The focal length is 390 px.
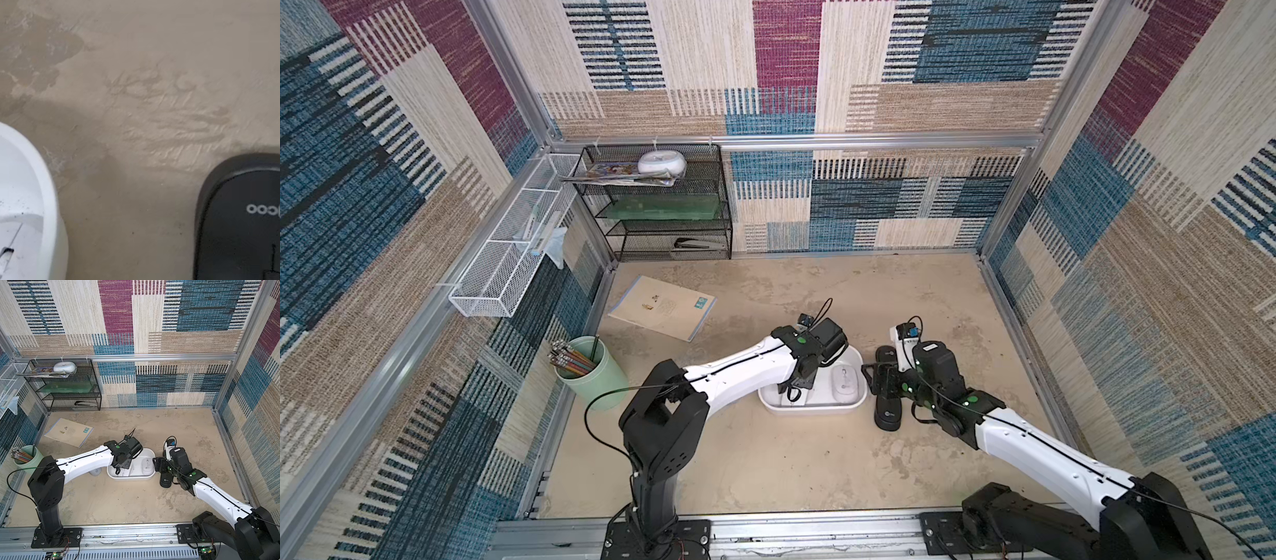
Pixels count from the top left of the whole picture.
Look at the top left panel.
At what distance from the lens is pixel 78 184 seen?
230mm

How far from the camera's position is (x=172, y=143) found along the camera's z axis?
0.24 meters

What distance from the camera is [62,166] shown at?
23.6 cm

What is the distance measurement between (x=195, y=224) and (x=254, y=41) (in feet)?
0.38

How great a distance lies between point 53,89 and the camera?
261mm

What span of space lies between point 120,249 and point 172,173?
4.9cm

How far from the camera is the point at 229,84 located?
0.25 m

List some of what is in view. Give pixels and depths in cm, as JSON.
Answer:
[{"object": "white storage box", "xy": [49, 203], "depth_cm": 15.4}]

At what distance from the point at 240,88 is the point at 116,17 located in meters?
0.10

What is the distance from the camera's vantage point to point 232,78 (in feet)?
0.82

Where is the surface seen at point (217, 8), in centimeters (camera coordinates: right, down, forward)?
(4.4, -7.5, 27.3)

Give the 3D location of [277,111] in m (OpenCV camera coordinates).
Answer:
(0.069, -0.013, 0.239)

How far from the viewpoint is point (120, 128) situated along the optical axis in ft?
0.80

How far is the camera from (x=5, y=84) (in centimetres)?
26.8

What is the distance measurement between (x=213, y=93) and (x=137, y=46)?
0.06m
